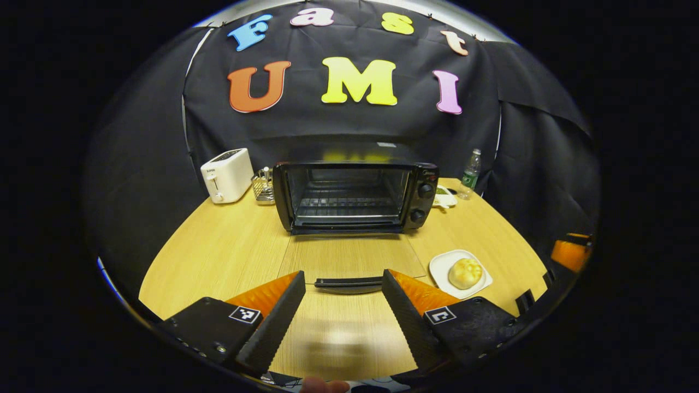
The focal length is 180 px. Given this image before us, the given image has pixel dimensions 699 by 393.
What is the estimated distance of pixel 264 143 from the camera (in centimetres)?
64.8

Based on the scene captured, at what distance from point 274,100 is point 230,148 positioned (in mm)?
313

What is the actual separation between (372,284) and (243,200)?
48.2 cm

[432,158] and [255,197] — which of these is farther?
[432,158]

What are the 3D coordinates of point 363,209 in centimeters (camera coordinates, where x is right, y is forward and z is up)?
(3.3, 39.5, -2.2)

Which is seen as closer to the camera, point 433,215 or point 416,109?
point 433,215

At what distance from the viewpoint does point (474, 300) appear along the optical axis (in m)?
0.067

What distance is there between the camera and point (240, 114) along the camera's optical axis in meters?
0.558

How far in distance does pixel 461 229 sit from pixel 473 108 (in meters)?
0.733

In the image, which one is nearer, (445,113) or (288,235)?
(288,235)

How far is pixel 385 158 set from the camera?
31.9 centimetres

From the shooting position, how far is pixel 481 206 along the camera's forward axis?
0.482m

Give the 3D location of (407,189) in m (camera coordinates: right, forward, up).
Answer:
(0.113, 0.322, 0.027)

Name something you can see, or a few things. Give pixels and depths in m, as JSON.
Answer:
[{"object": "table", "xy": [218, 251], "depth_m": 0.295}, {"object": "oven door", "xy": [349, 256], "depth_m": 0.323}]

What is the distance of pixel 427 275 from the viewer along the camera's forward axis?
27.2cm

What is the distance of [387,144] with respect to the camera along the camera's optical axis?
1.442ft

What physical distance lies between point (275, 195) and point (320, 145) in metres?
0.192

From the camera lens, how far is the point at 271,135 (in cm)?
63.7
